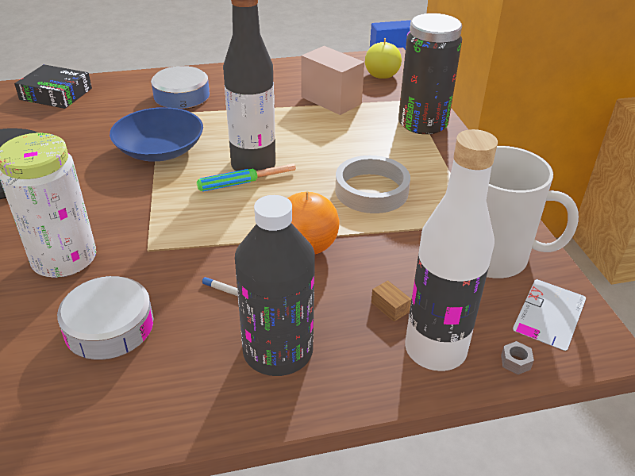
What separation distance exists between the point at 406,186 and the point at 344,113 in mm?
232

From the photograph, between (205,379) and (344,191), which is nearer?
(205,379)

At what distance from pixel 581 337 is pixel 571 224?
116mm

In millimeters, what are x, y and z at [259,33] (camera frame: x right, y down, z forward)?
(-67, -236, 754)

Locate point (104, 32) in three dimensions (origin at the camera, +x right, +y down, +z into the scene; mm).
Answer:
(-1087, -1051, 3331)

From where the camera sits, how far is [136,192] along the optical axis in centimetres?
82.0

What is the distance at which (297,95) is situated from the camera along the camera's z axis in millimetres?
1026

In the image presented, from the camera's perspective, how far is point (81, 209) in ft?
2.205

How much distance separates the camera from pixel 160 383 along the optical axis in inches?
23.33

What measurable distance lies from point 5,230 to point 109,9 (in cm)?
316.5

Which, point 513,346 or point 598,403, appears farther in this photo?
point 598,403

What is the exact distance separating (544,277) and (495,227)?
3.74 inches

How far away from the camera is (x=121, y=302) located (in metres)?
0.622

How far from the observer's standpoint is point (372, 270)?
28.11 inches

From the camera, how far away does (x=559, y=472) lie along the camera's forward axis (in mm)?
1466

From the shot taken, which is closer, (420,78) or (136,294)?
(136,294)

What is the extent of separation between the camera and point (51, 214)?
0.642 meters
